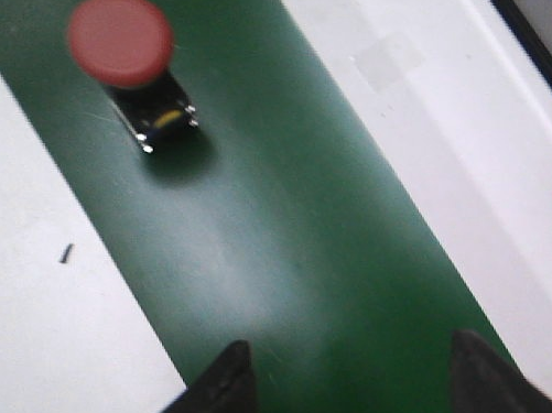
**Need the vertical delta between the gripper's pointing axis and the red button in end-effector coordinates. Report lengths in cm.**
up 6.7

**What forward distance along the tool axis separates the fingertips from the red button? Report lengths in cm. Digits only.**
9.2

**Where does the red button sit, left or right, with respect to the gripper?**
left

